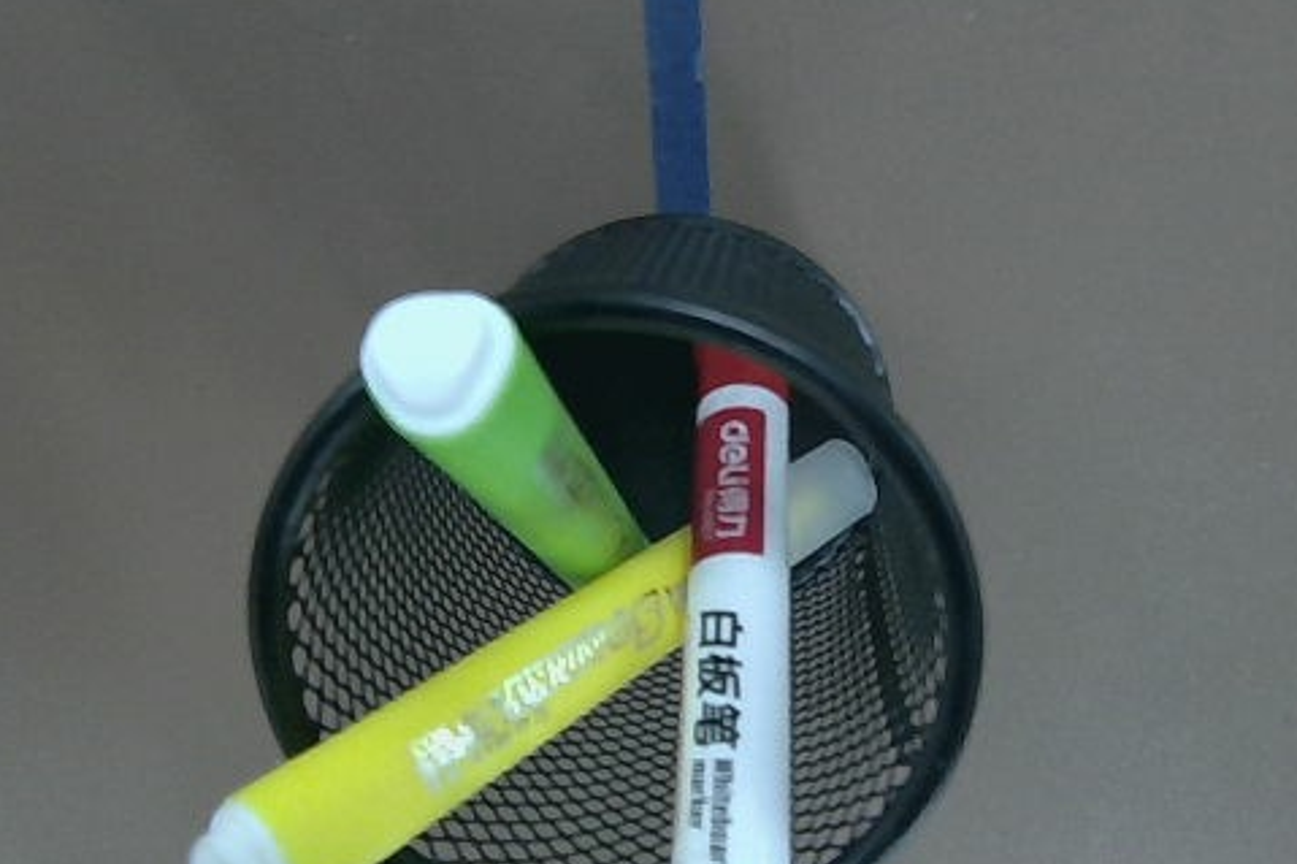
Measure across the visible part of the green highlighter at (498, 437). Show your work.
True size: about 1.5 cm
Endpoints: (442, 472), (559, 400)
Size in the image = sqrt((559 - 442)^2 + (472 - 400)^2) = 137 px
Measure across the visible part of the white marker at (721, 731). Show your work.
True size: about 1.3 cm
Endpoints: (680, 729), (788, 735)
Size in the image = sqrt((788 - 680)^2 + (735 - 729)^2) = 108 px
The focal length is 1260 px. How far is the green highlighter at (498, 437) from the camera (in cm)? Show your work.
Distance from the camera = focal length * true size / size in the image = 1260 * 1.5 / 137 = 13.8 cm
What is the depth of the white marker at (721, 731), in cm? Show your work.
Distance from the camera = focal length * true size / size in the image = 1260 * 1.3 / 108 = 15.2 cm
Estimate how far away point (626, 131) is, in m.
0.225
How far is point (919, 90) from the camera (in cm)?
22.1
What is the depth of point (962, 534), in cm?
14.5
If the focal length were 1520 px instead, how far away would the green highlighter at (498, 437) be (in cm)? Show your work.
Distance from the camera = focal length * true size / size in the image = 1520 * 1.5 / 137 = 16.6 cm
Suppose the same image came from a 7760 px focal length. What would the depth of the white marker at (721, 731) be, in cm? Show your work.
Distance from the camera = focal length * true size / size in the image = 7760 * 1.3 / 108 = 93.4 cm
